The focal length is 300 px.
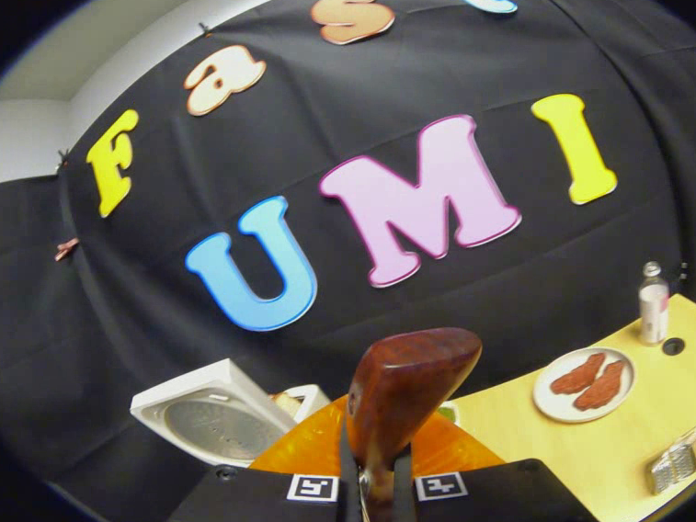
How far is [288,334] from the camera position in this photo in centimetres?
70.8

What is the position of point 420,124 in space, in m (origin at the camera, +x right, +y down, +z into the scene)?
(0.149, -0.331, 0.559)

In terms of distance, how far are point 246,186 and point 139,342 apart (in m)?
0.767

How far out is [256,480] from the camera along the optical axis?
59mm

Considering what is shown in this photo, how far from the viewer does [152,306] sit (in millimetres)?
802

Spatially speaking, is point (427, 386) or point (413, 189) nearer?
point (427, 386)

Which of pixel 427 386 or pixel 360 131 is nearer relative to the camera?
pixel 427 386

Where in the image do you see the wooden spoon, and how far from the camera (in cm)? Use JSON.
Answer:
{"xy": [400, 396], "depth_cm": 6.7}

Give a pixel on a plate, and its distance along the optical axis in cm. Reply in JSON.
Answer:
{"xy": [585, 384], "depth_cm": 37.1}

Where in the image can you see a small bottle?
(654, 300)

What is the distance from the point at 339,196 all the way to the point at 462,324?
0.424 metres

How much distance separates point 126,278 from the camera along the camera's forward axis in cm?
81.3

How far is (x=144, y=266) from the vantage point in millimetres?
790

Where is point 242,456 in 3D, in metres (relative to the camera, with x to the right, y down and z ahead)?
(-0.186, 0.367, 0.371)

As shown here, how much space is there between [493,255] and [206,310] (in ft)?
2.450

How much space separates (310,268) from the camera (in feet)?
2.162

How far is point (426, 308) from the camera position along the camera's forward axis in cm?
63.5

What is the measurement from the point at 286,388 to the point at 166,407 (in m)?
0.457

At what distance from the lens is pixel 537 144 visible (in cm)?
52.2
